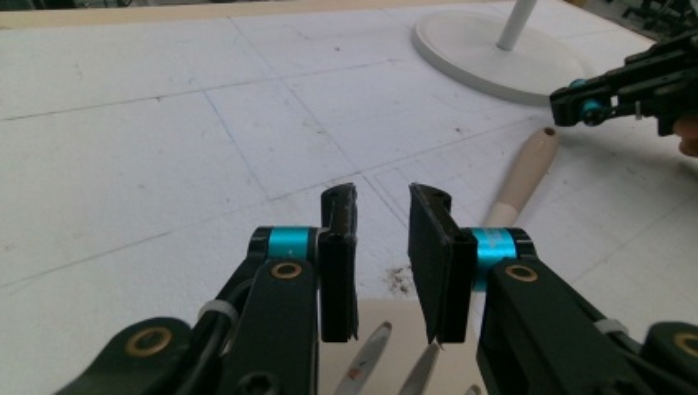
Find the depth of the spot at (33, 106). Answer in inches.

It's roughly 9.2 in from the lens.

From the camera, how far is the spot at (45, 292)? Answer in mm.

It's 153 mm away.

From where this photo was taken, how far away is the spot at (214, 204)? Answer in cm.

Around 20.1 cm.

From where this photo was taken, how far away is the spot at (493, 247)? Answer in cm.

8.0 cm, roughly.

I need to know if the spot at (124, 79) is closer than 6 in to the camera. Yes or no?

No.

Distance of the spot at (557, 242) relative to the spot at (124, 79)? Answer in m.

Close to 0.327 m.

